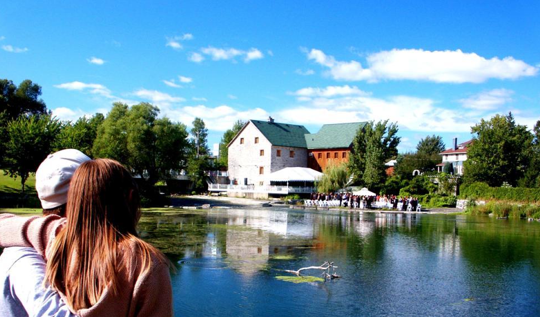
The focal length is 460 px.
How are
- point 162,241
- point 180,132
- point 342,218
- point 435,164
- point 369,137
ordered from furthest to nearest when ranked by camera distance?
point 435,164 > point 369,137 > point 180,132 > point 342,218 > point 162,241

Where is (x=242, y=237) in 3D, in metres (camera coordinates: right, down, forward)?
(-1.16, 3.34, 19.39)

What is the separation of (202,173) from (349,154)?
19893 millimetres

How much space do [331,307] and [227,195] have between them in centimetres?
4523

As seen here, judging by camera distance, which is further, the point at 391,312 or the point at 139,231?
the point at 139,231

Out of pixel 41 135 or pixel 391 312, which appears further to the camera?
pixel 41 135

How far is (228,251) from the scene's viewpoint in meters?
15.7

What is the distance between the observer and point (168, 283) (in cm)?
189

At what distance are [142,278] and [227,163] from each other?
248ft

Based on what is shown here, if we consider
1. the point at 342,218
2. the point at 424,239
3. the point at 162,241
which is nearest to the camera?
the point at 162,241

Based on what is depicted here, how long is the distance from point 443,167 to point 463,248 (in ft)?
164

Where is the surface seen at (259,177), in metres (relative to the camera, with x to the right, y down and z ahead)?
(-1.34, 2.45, 58.18)

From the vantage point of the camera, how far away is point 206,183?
62.1 meters

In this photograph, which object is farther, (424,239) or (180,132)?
(180,132)

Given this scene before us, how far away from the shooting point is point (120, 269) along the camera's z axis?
186 centimetres

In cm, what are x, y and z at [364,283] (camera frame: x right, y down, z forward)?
(241, 319, 1170)

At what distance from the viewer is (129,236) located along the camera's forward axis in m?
1.94

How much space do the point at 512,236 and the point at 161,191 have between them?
41850mm

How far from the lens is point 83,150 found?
3653 cm

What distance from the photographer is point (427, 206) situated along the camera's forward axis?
43.2m

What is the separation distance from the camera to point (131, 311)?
186 centimetres

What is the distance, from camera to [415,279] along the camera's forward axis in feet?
40.7

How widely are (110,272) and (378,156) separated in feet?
164
